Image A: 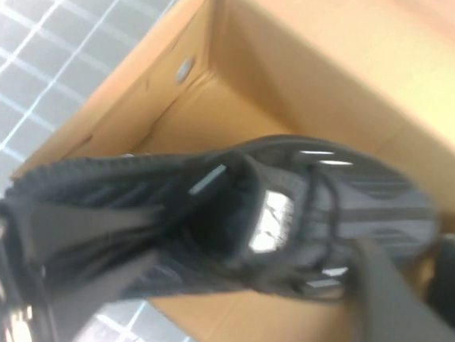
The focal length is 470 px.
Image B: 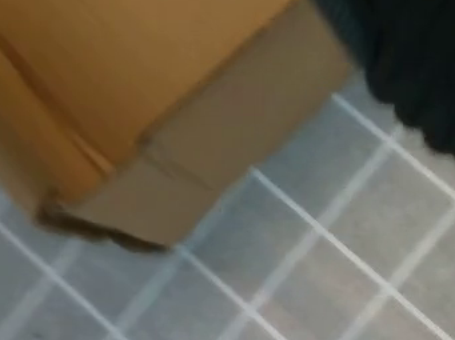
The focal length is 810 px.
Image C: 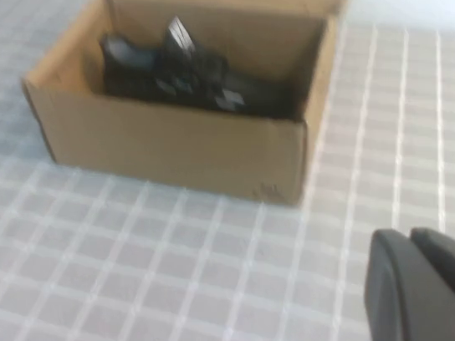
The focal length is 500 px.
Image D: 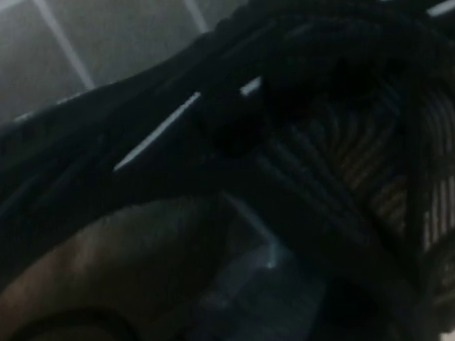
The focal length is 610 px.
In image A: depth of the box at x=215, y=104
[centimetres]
48.2 cm
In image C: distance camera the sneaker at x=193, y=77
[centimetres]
61.3 cm
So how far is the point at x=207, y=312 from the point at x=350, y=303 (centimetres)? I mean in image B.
6.3 cm
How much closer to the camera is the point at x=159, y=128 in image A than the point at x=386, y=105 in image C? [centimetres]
23.0 cm
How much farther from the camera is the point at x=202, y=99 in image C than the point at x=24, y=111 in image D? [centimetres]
42.1 cm
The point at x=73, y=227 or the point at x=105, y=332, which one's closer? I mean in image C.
the point at x=105, y=332
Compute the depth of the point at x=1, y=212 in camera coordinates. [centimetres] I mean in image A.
16.3 cm
